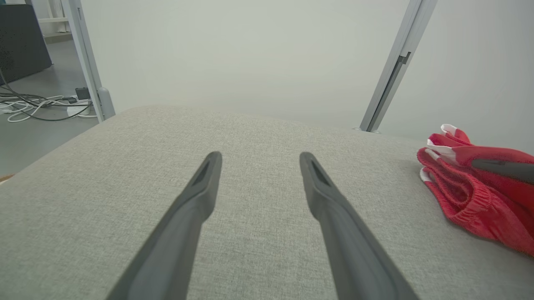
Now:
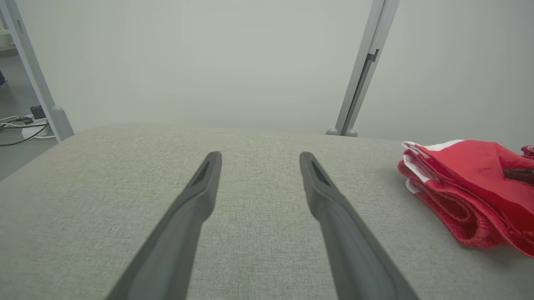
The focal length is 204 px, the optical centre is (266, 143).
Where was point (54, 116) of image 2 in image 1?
[99, 97]
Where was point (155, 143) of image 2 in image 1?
[199, 122]
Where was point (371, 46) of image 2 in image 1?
[403, 49]
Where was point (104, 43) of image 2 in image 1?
[151, 32]
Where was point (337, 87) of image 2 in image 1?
[365, 86]
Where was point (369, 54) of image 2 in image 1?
[400, 56]
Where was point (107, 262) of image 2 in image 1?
[167, 205]
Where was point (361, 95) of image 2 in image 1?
[389, 96]
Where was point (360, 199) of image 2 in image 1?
[383, 183]
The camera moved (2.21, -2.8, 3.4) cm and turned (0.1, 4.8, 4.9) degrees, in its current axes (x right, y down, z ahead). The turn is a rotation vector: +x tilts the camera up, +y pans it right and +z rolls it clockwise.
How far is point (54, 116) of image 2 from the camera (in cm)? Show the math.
In image 1: (99, 97)
Lens distortion: too large to triangulate
Depth by eye ~ 71.3 cm
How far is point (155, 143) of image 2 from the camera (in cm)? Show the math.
In image 1: (199, 122)
Lens distortion: small
Corrected for the turn = (199, 122) rotated by (-0.1, -4.8, -4.9) degrees = (178, 128)
Parallax in x = 178 - 155 = 23 px
Pixels from centre = 178 - 266 = -88 px
Depth = (focal length * move right - pixels from centre * move ahead) / parallax = (204 * 2.21 - (-88) * 3.4) / 23 = (450.84 - (-299.2)) / 23 = 750.04 / 23 = 32.6 cm
